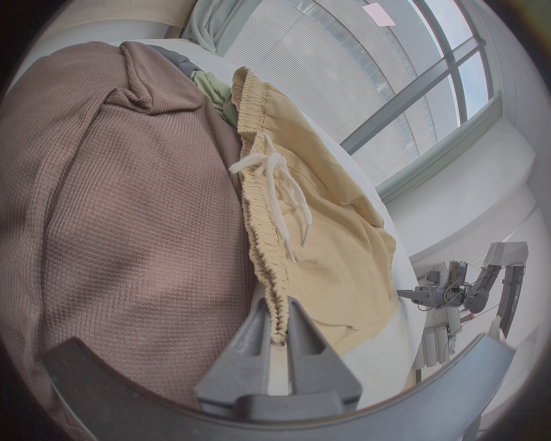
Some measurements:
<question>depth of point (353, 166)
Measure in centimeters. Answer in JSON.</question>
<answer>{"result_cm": 87.8}</answer>
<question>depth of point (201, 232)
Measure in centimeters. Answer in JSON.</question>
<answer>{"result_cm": 8.4}</answer>
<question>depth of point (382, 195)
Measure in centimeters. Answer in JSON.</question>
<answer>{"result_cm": 159.0}</answer>
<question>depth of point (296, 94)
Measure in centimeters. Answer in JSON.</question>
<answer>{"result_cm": 93.1}</answer>
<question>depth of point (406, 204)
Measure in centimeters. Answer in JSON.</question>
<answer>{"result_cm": 151.7}</answer>
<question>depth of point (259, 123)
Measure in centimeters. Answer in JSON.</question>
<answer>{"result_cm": 14.5}</answer>
